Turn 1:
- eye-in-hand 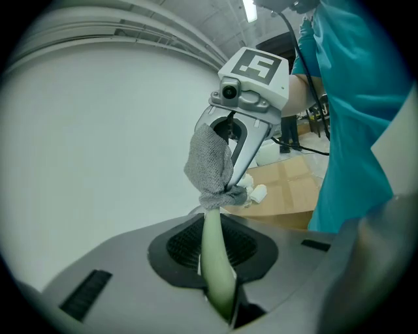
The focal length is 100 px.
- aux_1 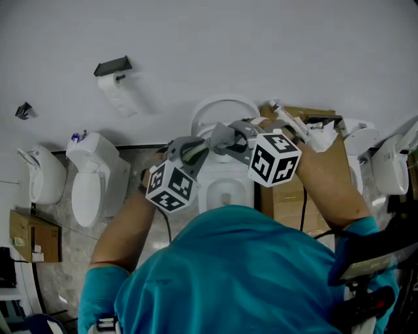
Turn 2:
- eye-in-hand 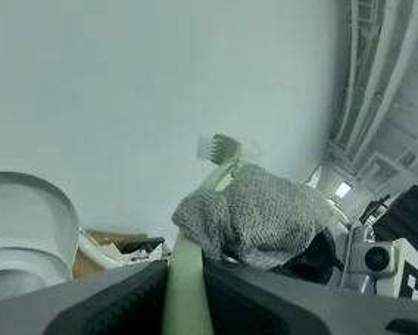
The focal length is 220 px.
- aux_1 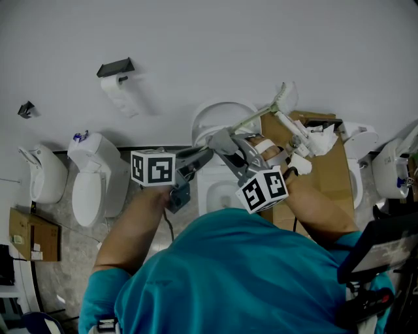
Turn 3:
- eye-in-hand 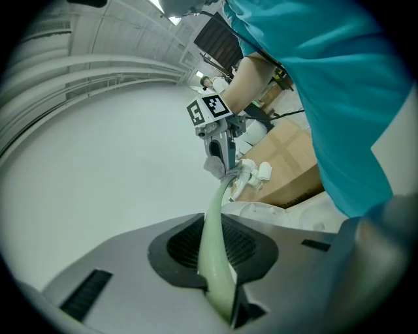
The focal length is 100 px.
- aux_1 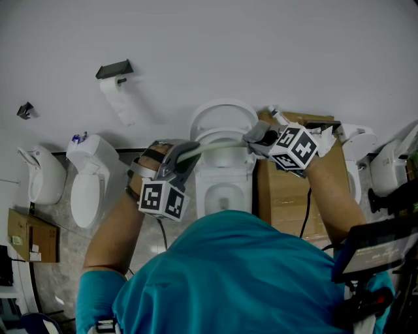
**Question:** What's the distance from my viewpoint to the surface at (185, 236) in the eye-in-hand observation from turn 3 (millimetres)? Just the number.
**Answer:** 71

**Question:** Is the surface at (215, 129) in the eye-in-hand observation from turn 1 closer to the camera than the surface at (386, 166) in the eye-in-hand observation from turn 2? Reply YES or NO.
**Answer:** YES

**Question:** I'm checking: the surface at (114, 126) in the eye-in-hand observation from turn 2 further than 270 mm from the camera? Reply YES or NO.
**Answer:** YES

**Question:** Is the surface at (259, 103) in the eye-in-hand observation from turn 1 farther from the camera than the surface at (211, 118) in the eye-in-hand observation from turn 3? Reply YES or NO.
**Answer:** NO

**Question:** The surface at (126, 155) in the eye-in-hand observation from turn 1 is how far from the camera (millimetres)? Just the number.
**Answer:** 447

